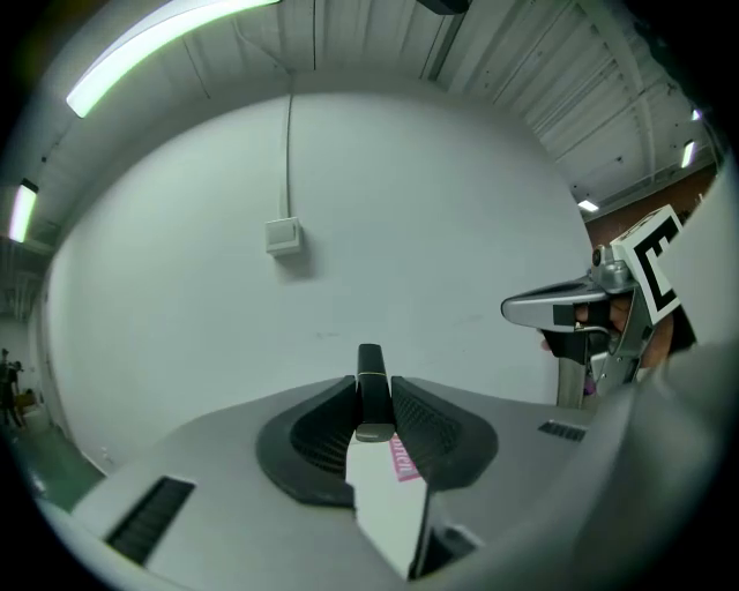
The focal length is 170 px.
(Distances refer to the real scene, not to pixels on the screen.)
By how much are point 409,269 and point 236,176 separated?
63.6cm

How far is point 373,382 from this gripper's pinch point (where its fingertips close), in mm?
10

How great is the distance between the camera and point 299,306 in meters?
0.412

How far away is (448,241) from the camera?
1.618ft

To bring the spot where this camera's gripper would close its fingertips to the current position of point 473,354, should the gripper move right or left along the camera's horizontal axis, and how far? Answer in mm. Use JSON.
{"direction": "right", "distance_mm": 304}

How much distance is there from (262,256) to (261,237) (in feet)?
0.190

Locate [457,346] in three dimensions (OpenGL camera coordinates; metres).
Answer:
(0.252, -0.151, -0.457)

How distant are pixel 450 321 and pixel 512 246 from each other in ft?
1.345

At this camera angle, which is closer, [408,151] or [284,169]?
[284,169]

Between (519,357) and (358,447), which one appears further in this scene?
(519,357)

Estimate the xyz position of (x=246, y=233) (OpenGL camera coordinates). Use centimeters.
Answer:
(-34.3, 16.9, -41.0)

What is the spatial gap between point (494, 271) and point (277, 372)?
716 mm

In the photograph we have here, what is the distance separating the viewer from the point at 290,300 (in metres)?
0.411

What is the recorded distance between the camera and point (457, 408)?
6.4 centimetres

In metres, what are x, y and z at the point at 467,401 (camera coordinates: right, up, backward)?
(0.046, -0.051, -0.069)

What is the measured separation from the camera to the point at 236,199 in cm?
41.4

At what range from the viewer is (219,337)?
371 millimetres

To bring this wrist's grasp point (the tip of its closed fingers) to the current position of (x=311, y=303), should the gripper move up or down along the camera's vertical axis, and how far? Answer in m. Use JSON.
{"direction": "up", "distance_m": 0.032}

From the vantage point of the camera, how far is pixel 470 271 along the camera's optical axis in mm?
493

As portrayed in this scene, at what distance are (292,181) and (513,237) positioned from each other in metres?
0.805

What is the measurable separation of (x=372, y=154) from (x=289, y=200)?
0.322 metres

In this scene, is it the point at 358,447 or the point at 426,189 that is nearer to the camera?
the point at 358,447

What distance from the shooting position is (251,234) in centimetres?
41.2

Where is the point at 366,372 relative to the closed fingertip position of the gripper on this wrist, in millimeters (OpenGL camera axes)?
(-10, -3, -9)

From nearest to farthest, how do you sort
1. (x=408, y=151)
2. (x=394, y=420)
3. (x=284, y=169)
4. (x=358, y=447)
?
(x=394, y=420) < (x=358, y=447) < (x=284, y=169) < (x=408, y=151)

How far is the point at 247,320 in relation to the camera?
389mm

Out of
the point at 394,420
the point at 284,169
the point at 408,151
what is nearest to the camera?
the point at 394,420
